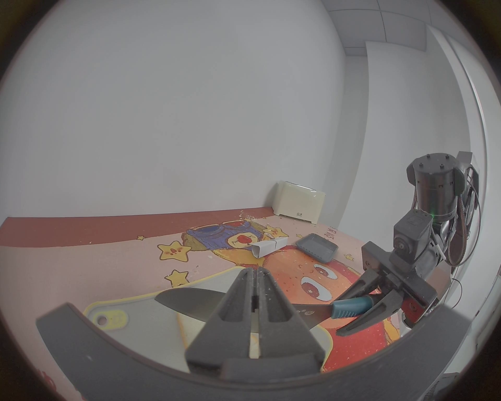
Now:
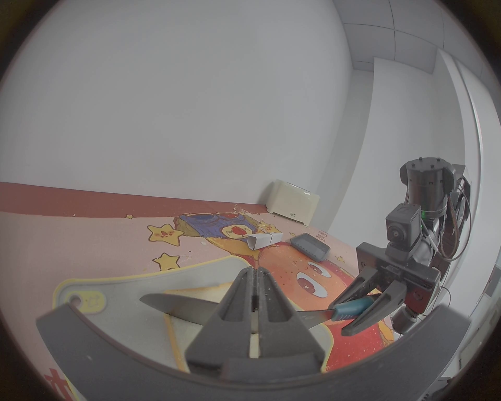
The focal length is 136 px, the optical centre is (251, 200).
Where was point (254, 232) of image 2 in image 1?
[259, 239]
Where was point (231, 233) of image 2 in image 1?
[237, 243]
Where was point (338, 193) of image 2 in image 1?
[346, 186]
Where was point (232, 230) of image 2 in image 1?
[237, 240]
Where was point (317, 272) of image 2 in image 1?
[323, 274]
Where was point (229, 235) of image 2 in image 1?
[235, 245]
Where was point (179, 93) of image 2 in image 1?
[171, 112]
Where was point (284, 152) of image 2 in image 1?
[285, 152]
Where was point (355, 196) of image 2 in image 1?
[363, 187]
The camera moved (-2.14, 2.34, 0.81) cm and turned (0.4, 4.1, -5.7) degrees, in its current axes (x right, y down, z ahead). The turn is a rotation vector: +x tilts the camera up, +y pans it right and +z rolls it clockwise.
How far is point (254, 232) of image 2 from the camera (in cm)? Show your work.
Same point in image 1: (259, 239)
Lens distortion: small
With the camera's turn undone = (259, 239) rotated by (-0.4, -4.1, 5.7) degrees = (245, 240)
Parallax in x = 245 - 254 = -9 px, too small to triangulate
Depth by eye ≈ 35.4 cm
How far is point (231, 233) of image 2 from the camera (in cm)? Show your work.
Same point in image 1: (237, 243)
Lens distortion: small
With the camera's turn undone = (237, 243) rotated by (-0.4, -4.1, 5.7) degrees = (223, 242)
Parallax in y = 242 - 233 = 9 px, too small to triangulate
Depth by eye ≈ 30.1 cm
